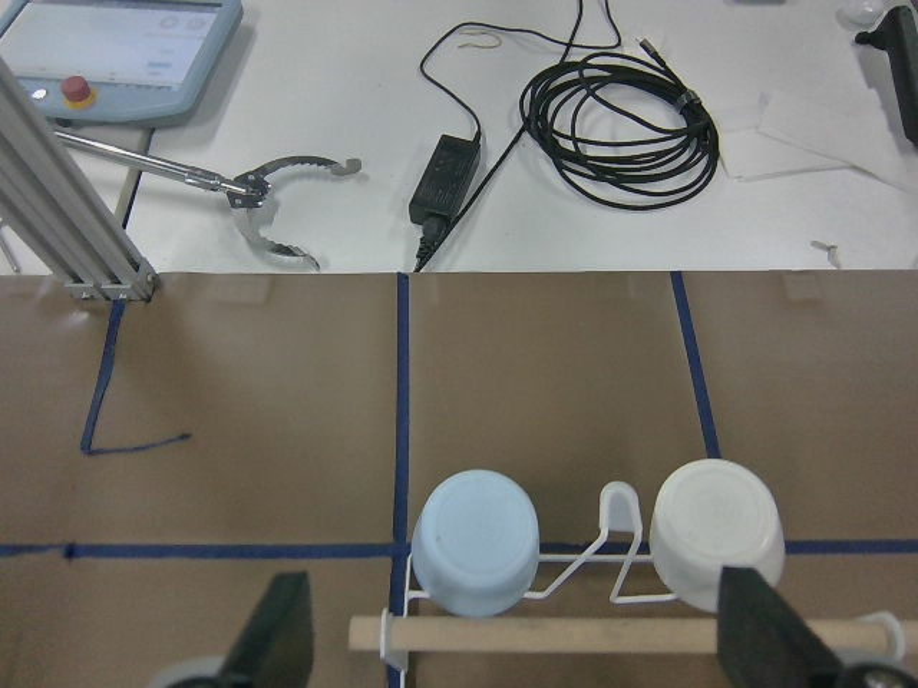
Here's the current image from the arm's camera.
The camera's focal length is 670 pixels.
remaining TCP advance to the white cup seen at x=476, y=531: 6 in
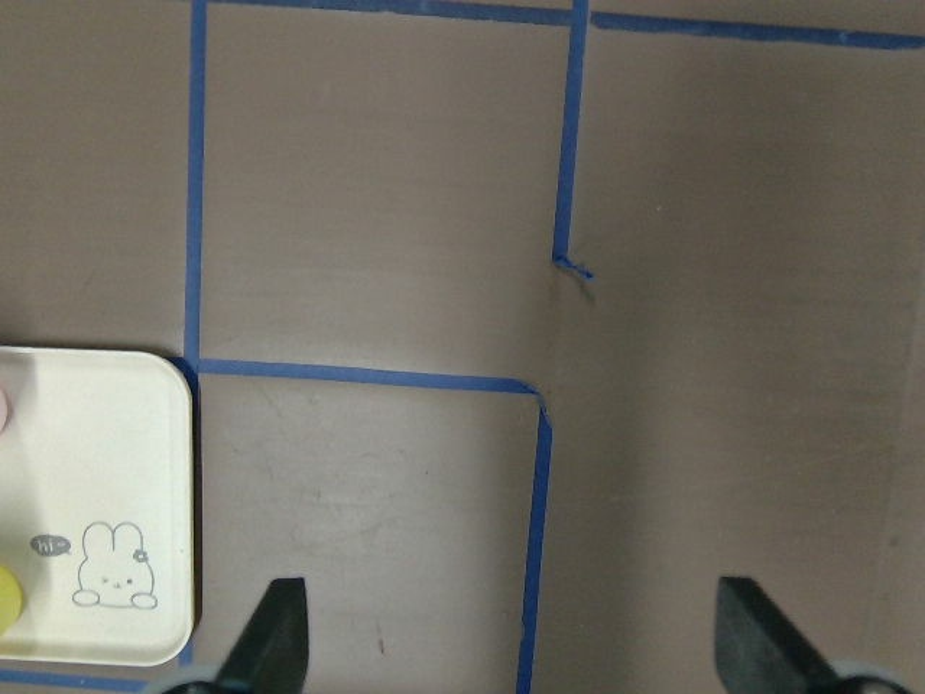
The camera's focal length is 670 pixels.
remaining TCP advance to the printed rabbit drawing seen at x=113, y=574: 12 in
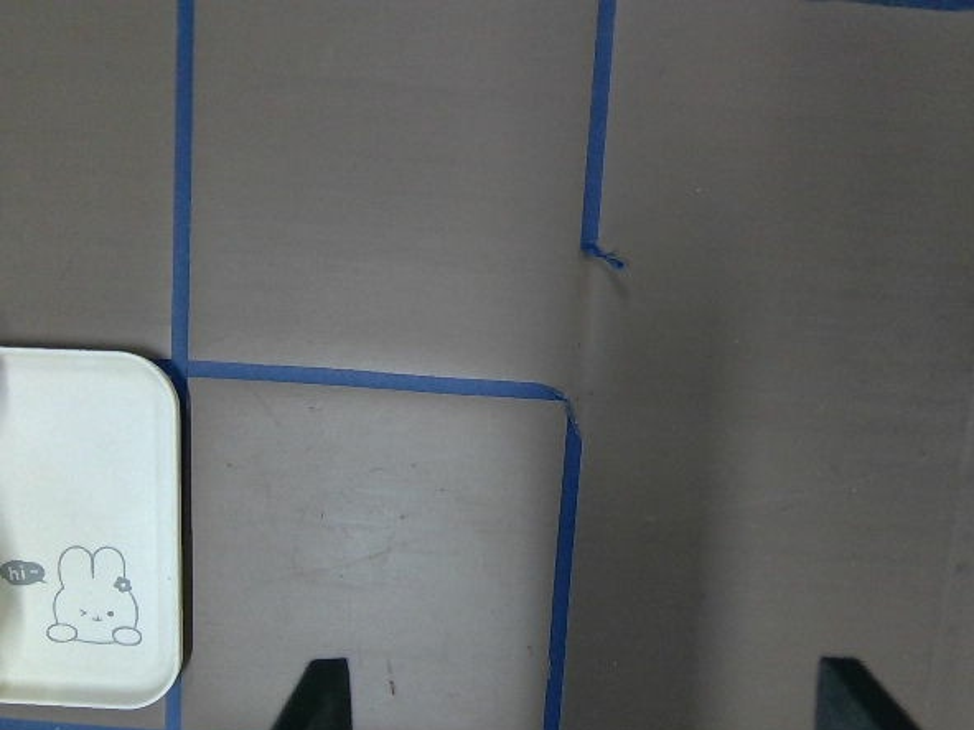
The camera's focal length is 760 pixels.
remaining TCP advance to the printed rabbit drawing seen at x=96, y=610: 12 in
